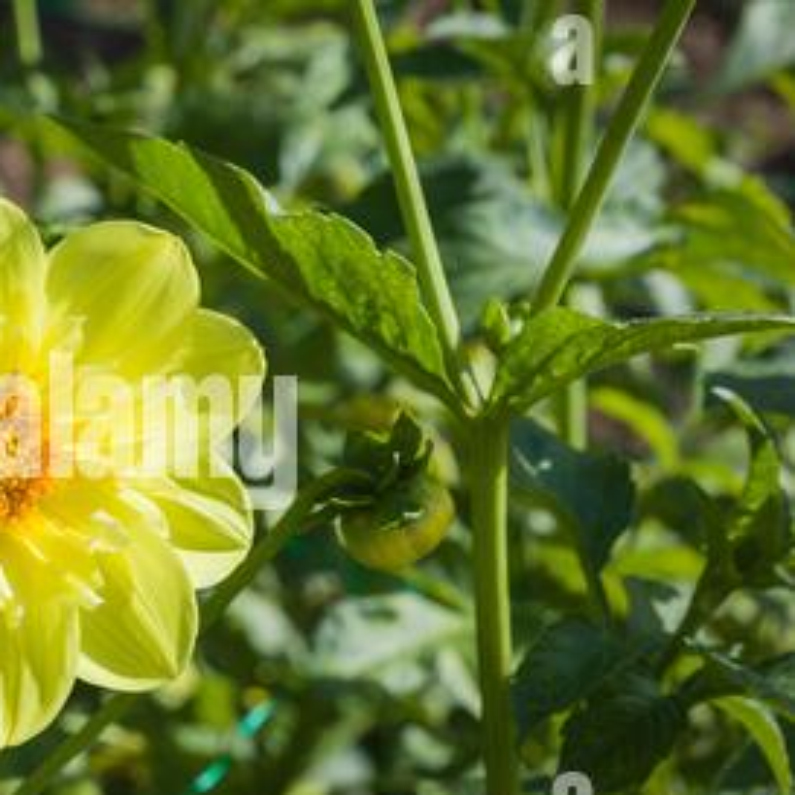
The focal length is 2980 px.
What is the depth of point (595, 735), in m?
0.55
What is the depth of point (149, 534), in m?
0.53
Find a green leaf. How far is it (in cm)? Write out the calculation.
Pixel: (286, 248)
Edge pixels: (56, 120), (461, 403)
Apparent size = √((461 − 56)² + (403 − 120)²) = 494 px
Physical size ≈ 8.8 cm
Depth = focal length × physical size ÷ apparent size = 2980 × 8.8 ÷ 494 = 53.1 cm
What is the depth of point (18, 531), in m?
0.54
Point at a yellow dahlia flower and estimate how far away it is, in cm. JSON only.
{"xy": [4, 467], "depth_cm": 53.5}
